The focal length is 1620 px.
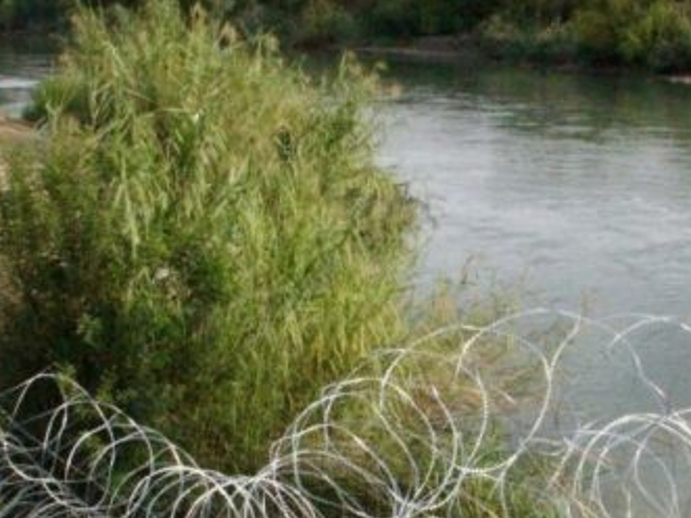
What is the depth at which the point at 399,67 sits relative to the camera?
5003cm

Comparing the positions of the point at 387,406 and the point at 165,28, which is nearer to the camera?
the point at 387,406

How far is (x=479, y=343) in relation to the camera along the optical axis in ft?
33.6

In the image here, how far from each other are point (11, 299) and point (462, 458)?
3026mm

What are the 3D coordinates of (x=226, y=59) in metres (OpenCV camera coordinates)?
(-0.95, -1.60, 13.25)

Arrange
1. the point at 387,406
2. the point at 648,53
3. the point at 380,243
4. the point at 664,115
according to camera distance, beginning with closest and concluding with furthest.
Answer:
the point at 387,406, the point at 380,243, the point at 664,115, the point at 648,53

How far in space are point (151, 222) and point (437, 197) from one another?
36.1 ft

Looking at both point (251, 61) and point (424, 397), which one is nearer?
point (424, 397)

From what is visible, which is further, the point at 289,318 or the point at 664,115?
the point at 664,115

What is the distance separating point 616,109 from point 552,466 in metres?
28.7

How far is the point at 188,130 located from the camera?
33.9ft

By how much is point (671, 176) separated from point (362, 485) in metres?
15.7

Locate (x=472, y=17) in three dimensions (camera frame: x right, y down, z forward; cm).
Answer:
(484, -914, 6190)

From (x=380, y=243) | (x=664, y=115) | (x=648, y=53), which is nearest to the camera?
(x=380, y=243)

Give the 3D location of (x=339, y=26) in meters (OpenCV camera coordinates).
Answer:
(-0.21, -8.67, 61.20)

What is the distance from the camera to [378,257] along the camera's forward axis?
11198 millimetres

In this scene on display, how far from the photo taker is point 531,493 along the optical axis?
5968 millimetres

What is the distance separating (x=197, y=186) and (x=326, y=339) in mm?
1239

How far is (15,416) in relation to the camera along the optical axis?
847 cm

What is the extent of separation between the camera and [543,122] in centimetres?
3148

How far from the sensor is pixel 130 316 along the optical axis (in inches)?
320

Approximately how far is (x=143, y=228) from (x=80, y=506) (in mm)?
1773

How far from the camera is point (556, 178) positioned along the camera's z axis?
22129 mm
